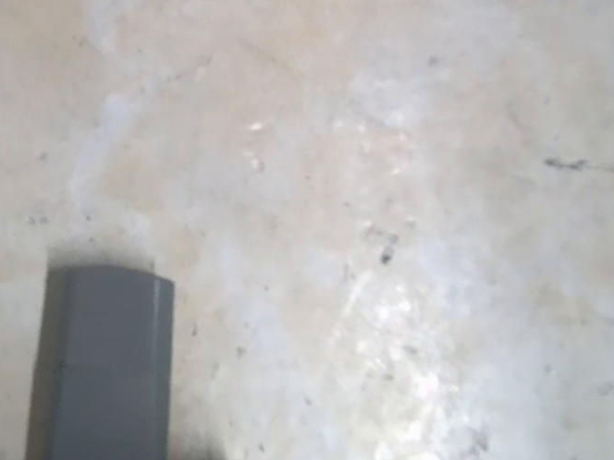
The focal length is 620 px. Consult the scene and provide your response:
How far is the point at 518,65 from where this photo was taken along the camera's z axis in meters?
0.119

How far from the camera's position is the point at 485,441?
11.1cm

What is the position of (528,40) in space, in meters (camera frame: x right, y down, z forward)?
(0.037, -0.032, 0.120)

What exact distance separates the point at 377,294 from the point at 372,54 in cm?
3.8

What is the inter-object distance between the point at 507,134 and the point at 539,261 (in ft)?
0.067

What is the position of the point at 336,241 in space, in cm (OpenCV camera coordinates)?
(0.4, 0.1, 10.6)

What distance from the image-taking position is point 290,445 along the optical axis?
0.100 metres

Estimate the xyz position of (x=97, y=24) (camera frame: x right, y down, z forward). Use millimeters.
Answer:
(-35, -32, 96)

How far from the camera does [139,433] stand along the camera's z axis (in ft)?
0.285

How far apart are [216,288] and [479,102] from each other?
0.055 meters

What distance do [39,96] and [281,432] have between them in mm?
62

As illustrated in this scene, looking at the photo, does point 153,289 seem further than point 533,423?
No

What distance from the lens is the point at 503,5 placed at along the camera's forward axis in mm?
119

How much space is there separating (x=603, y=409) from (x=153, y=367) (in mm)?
72

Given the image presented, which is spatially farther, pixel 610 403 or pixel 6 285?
pixel 610 403

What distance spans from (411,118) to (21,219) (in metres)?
0.067

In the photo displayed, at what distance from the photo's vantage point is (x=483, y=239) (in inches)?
4.48

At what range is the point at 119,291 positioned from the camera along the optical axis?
3.59 inches

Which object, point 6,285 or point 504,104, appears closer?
point 6,285

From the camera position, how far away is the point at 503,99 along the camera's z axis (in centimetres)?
11.8

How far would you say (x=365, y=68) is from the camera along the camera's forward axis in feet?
0.363
